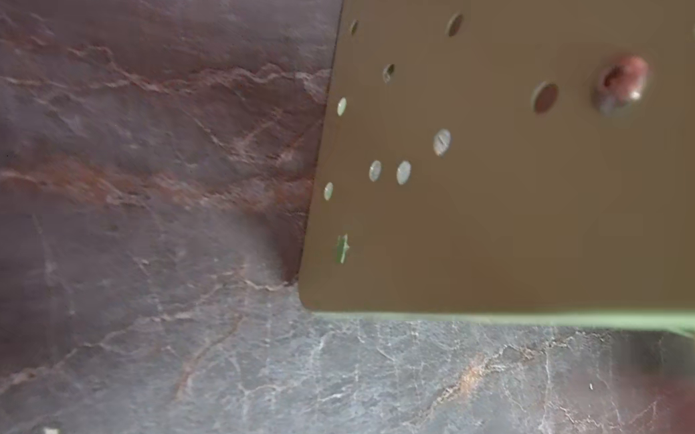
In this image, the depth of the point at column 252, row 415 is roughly 15.3 centimetres.
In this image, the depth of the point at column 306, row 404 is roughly 16.2 centimetres.
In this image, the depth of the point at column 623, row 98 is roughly 7.0 centimetres.
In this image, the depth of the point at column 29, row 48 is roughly 14.2 centimetres.
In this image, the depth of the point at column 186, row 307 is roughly 14.9 centimetres.
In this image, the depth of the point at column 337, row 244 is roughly 14.7 centimetres.
